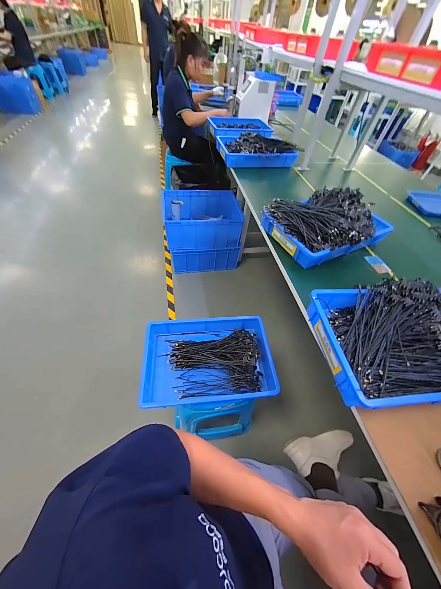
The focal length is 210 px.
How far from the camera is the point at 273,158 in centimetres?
123.3

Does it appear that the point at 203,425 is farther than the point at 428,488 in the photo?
Yes

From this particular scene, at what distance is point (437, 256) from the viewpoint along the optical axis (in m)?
0.940

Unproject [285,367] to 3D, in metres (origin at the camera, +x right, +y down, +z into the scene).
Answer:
(0.376, 0.424, 1.236)

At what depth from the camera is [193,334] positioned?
0.860 metres

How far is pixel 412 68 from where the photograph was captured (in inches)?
28.01

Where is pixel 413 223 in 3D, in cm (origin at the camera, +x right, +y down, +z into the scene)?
(96.2, -35.1, 106.4)

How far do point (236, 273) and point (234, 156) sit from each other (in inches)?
33.79

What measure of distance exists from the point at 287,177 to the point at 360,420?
142.7 cm

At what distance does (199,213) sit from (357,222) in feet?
4.144

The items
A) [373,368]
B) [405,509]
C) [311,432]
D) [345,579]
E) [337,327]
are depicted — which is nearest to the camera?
[345,579]

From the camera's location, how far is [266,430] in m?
1.164

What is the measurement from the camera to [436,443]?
0.426 m

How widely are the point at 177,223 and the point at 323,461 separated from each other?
1367 mm

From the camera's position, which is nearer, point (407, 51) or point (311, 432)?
point (407, 51)

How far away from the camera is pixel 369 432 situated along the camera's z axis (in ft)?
1.449

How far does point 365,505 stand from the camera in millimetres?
753

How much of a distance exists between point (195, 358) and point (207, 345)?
64mm

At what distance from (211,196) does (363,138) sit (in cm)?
101.3

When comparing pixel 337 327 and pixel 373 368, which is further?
pixel 337 327

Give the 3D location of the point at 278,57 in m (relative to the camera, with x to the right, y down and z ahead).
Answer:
(0.439, -1.801, 1.622)

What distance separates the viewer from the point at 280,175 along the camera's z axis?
4.547 feet

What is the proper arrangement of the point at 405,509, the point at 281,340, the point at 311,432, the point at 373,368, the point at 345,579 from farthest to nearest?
the point at 281,340, the point at 311,432, the point at 373,368, the point at 405,509, the point at 345,579
